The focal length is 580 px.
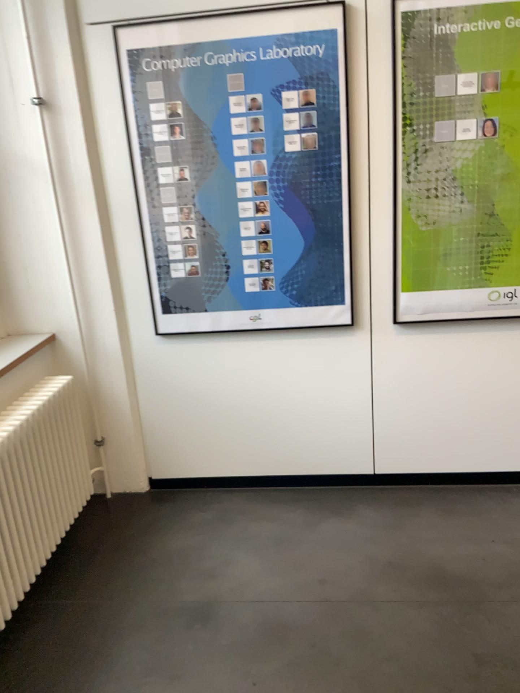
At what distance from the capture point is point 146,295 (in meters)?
2.66

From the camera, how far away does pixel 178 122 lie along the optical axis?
240cm

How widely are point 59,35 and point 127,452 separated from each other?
1.88 meters

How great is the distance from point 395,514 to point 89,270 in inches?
69.7

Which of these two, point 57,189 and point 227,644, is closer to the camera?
point 227,644

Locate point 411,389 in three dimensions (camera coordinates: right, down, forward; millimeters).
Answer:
(709, 237, 2695)

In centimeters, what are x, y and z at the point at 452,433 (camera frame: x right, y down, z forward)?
(91, 45, 275)

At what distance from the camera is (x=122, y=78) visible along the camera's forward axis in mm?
2375

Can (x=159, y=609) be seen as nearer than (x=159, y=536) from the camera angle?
Yes

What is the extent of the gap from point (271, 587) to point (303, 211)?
1.53 meters

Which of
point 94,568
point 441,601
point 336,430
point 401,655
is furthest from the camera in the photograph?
point 336,430

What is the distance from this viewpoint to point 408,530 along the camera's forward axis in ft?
8.27

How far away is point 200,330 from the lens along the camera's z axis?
2.69 metres

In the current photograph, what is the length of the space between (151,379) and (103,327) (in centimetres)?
34

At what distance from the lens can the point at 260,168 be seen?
243 centimetres

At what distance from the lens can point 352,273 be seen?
100 inches

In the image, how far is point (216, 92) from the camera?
2.35 meters

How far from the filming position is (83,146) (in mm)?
2461

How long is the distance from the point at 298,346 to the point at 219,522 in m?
0.89

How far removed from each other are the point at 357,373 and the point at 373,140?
1.02 meters

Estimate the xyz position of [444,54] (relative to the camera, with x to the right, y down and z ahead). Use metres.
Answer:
(0.71, -1.10, 2.24)

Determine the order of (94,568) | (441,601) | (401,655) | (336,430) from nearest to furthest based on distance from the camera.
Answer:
(401,655), (441,601), (94,568), (336,430)

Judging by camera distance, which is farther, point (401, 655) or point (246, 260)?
point (246, 260)
